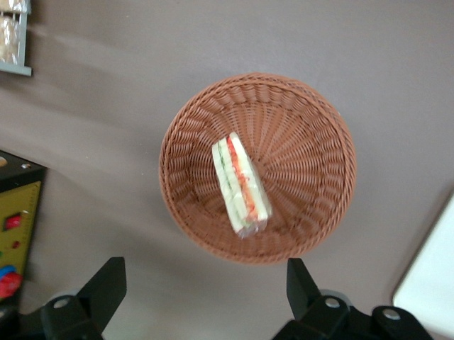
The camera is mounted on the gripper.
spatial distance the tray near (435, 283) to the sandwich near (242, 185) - 39.9 cm
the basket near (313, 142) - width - 28.8 cm
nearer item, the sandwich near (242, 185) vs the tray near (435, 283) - The sandwich
